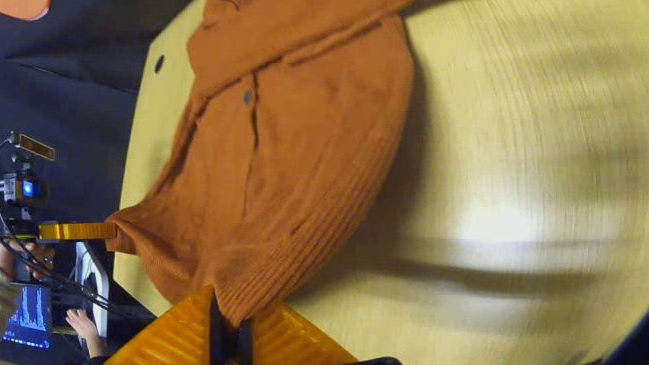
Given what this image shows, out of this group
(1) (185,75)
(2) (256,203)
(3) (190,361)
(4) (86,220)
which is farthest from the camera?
(4) (86,220)

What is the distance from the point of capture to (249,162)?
361mm

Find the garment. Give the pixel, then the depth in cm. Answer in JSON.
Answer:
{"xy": [289, 126], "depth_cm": 33.6}

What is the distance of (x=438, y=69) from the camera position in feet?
0.79

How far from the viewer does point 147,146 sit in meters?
0.64

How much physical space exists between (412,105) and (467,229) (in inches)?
4.66

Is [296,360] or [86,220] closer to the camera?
[296,360]

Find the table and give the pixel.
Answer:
(536, 126)

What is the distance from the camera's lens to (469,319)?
195 mm

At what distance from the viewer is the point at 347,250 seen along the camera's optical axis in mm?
271

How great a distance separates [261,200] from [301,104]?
0.12 m

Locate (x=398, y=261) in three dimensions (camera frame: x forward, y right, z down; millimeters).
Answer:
(242, 61, 69)

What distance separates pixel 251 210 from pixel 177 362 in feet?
0.89

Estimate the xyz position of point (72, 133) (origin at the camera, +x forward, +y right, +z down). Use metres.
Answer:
(0.812, -0.822, -0.166)

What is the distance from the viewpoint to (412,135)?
0.825 ft

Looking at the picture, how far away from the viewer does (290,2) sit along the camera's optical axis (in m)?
0.35

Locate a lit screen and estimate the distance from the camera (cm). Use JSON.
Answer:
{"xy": [28, 315], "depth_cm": 69.1}

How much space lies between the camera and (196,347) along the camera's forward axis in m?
0.09

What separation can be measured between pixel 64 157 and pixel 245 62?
93.1cm

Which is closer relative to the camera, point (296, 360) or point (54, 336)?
point (296, 360)
